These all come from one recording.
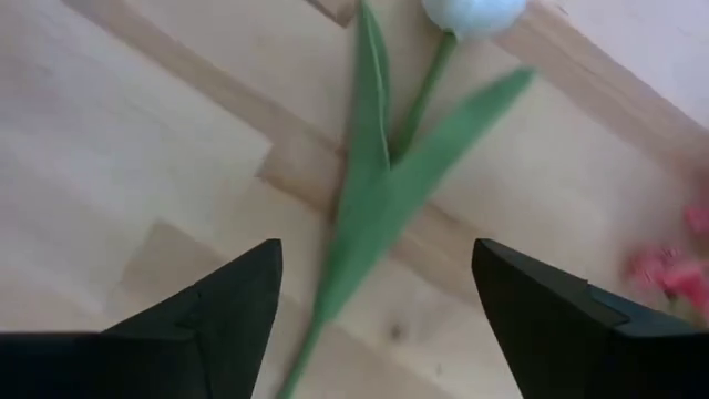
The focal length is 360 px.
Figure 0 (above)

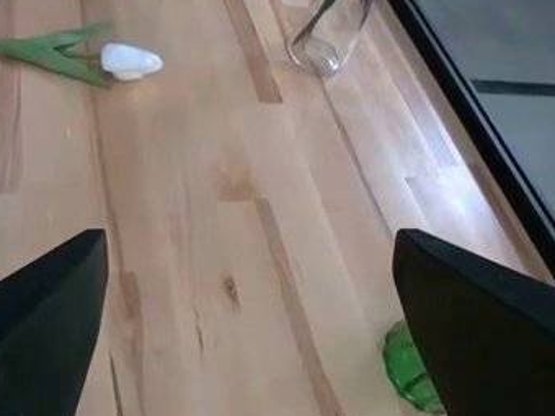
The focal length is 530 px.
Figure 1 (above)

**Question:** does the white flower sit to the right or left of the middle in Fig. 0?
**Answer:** right

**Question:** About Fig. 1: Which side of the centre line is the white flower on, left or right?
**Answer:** left

